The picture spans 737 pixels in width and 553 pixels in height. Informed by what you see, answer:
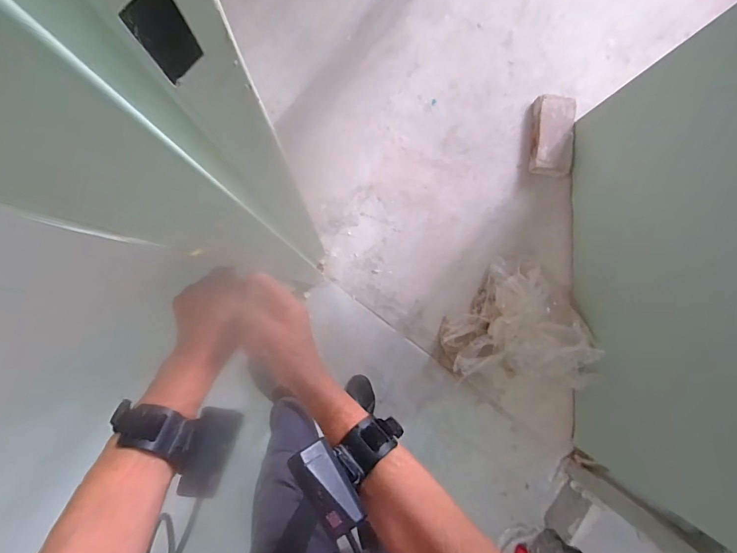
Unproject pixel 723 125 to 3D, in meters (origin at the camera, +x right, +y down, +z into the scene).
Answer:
(0.598, -0.254, 0.628)

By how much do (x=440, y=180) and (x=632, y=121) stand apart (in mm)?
488

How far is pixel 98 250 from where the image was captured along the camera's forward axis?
416mm

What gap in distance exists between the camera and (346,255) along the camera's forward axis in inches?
44.11

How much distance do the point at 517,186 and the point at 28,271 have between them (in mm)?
1182

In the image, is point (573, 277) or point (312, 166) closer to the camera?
point (312, 166)

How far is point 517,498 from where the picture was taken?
1096 mm

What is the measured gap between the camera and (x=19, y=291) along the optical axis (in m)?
0.352

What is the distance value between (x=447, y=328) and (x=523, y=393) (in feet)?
1.003

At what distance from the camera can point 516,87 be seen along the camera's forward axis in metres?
1.195

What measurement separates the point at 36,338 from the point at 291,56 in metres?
0.978

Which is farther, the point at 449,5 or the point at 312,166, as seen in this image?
the point at 449,5

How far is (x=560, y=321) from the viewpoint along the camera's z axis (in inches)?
42.33

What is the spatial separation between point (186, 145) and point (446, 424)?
111.6cm

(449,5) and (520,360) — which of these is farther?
(449,5)

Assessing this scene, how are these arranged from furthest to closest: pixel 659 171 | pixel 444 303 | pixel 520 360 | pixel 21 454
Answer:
pixel 444 303
pixel 520 360
pixel 659 171
pixel 21 454

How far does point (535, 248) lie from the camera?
119.6 centimetres

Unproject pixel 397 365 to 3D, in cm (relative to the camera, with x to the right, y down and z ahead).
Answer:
(8.6, 26.4, 109.8)

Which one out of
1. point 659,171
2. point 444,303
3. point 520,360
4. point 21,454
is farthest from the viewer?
point 444,303

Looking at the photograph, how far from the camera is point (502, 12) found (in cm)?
118.2

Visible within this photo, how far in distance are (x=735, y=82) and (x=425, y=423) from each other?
3.313 ft

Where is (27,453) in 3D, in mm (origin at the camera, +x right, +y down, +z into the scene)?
(-344, 178, 374)

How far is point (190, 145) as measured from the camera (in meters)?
0.190
